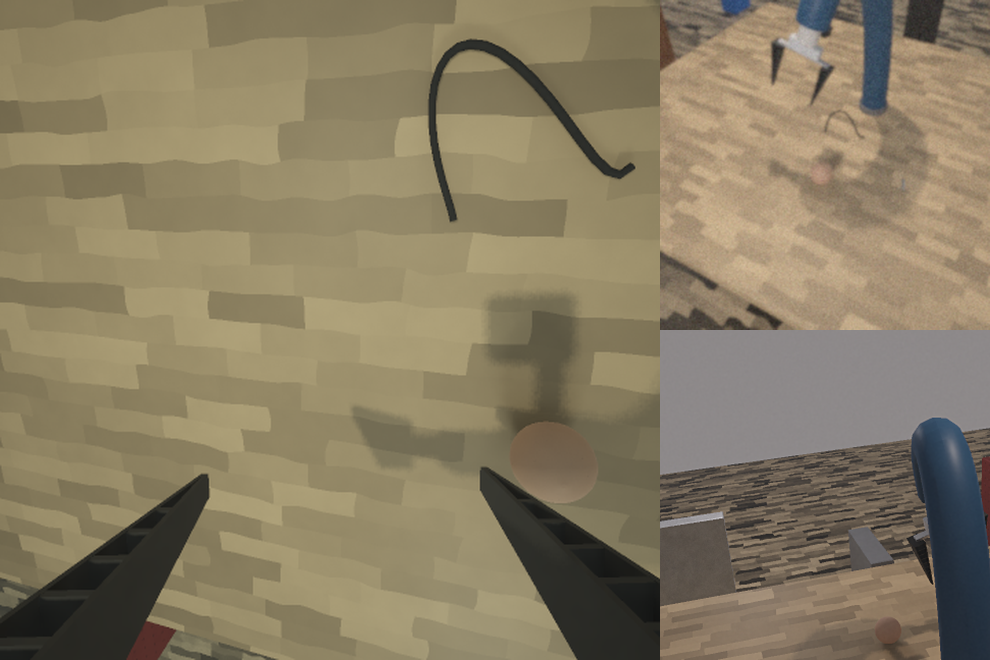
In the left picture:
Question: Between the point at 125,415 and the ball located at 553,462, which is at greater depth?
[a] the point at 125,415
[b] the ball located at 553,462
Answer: a

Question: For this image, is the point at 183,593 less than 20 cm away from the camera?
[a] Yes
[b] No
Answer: b

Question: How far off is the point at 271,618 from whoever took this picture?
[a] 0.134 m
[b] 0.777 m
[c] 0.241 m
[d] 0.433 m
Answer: d

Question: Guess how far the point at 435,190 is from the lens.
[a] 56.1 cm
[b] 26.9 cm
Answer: b

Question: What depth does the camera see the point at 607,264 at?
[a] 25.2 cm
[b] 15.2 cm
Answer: a

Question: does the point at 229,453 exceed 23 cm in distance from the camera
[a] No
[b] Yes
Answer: b

